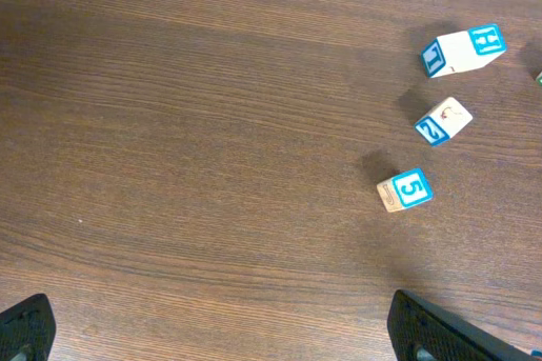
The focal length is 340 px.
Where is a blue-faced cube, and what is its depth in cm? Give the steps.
Position in the image: (460, 52)
Edge pixels: (459, 32), (468, 70)
Size in the image = √((468 - 459)² + (70 - 32)²) = 39 px
Actual size ≈ 4.0 cm
Depth = focal length × actual size / size in the image = 340 × 4.0 / 39 = 34.9 cm
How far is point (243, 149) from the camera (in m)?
0.35
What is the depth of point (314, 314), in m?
0.32
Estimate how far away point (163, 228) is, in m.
0.33
